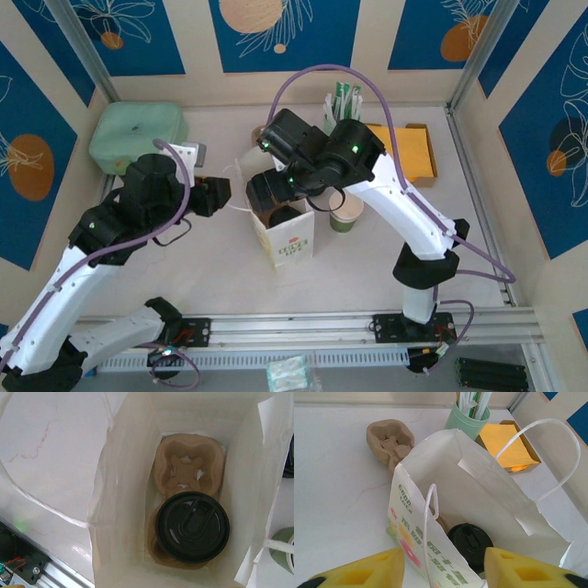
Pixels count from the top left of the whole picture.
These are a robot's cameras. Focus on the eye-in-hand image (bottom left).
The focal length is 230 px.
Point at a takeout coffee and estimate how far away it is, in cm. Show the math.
Location: (192, 525)
Edge pixels: (155, 531), (229, 523)
Apparent size = √((229 - 155)² + (531 - 523)²) = 74 px
Real size ≈ 8.5 cm
Distance = focal length · real size / apparent size = 230 · 8.5 / 74 = 26.4 cm
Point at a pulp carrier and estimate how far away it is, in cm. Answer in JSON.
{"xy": [188, 462], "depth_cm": 40.0}
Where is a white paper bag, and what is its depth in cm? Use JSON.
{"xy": [130, 462], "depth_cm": 25.1}
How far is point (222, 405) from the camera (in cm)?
25.7
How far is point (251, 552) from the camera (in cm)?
17.5
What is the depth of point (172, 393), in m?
0.245
